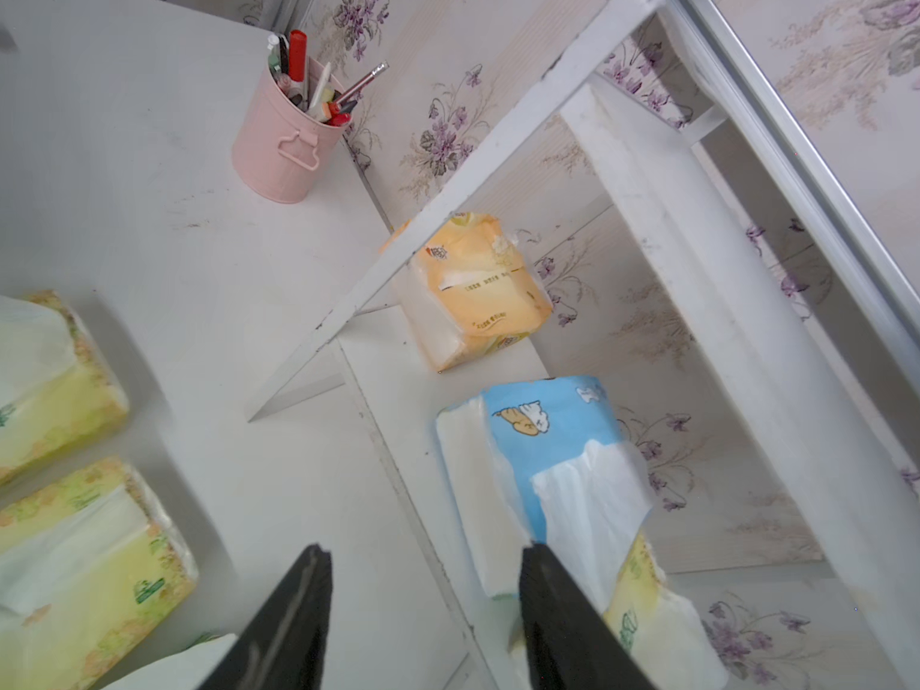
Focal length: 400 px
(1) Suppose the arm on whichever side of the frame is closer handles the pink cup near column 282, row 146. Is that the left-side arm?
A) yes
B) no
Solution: A
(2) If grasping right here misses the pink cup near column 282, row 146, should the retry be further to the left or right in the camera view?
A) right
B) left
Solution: B
